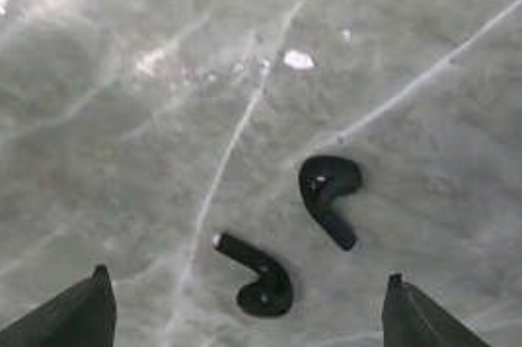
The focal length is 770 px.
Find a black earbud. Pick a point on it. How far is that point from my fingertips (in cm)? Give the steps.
Where the fingertips would meet: pixel (245, 298), depth ~ 14.9 cm
Black earbud: pixel (269, 295), depth ~ 23.5 cm
Forward = object depth - fingertip depth = 23.5 - 14.9 = 8.6 cm
Right of the fingertips ~ 0.4 cm
Down from the fingertips ~ 1.0 cm
Straight-line distance = sqrt(forward**2 + right**2 + down**2) = sqrt(8.6**2 + 0.4**2 + 1.0**2) = 8.7 cm
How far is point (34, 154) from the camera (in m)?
0.240
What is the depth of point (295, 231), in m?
0.238
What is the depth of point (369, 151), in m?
0.227
